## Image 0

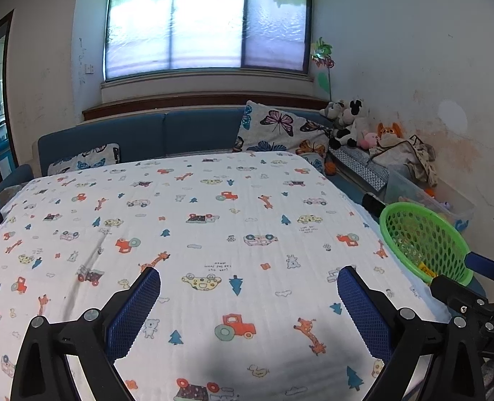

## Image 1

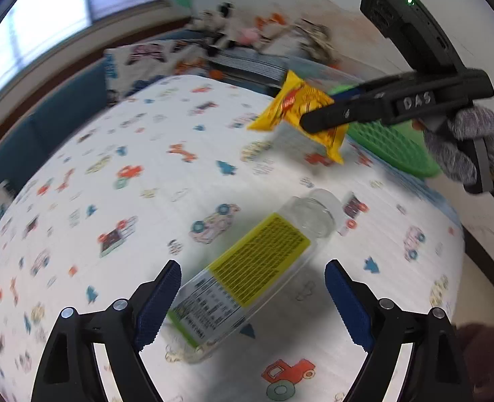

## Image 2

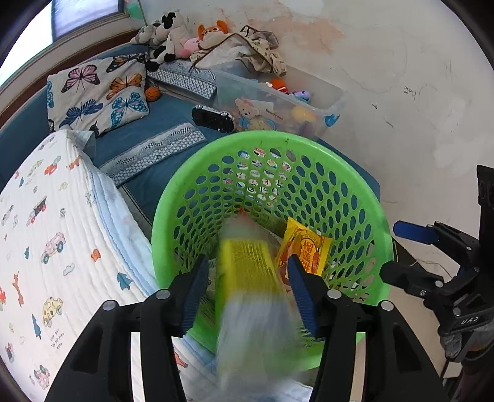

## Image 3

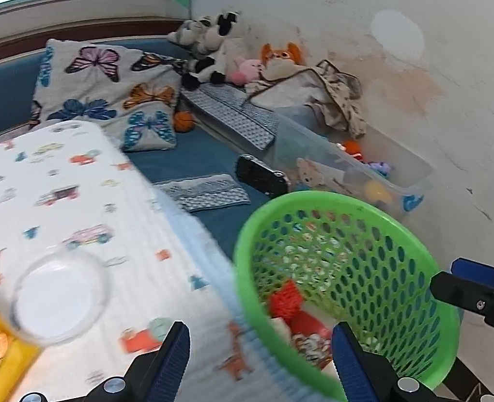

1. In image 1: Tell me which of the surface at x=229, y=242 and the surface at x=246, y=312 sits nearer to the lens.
the surface at x=246, y=312
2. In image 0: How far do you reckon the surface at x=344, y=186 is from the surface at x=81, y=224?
about 49.3 in
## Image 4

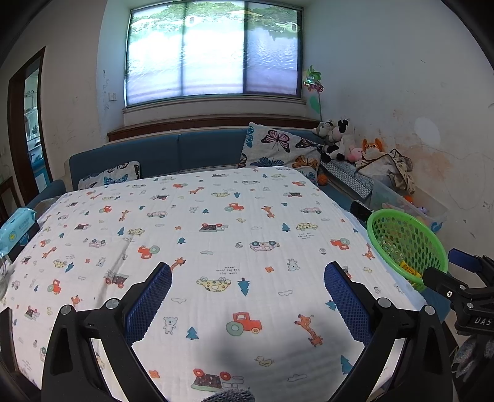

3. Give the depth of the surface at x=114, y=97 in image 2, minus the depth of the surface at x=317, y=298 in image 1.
18.7 in
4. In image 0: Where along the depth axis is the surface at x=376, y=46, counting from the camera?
about 40.2 in
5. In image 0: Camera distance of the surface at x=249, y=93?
about 65.7 in
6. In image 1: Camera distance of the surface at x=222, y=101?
about 13.3 in
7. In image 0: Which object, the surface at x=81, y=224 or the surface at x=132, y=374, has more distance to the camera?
the surface at x=81, y=224
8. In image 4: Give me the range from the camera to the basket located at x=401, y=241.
about 17.2 in
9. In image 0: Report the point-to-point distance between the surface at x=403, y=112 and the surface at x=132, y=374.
about 58.6 in
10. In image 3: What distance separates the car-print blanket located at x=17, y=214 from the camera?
about 10.4 in
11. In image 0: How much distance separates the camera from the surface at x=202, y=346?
about 7.5 in
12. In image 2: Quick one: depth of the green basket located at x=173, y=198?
about 6.7 in
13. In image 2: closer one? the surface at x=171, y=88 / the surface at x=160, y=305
the surface at x=160, y=305
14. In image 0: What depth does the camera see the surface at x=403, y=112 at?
about 38.5 in
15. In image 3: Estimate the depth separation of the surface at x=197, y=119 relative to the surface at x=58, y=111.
about 14.2 in
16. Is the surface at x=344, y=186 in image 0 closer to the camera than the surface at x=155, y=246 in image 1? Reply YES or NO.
NO
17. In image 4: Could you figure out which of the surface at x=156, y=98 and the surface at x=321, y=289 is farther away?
the surface at x=156, y=98
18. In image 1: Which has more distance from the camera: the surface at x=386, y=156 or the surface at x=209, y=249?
the surface at x=386, y=156
